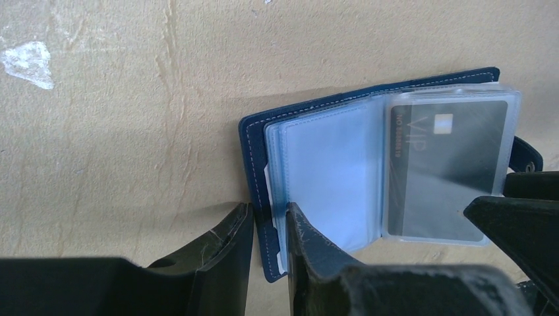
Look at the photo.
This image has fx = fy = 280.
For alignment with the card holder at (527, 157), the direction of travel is right.
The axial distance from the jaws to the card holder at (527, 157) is 29 mm.
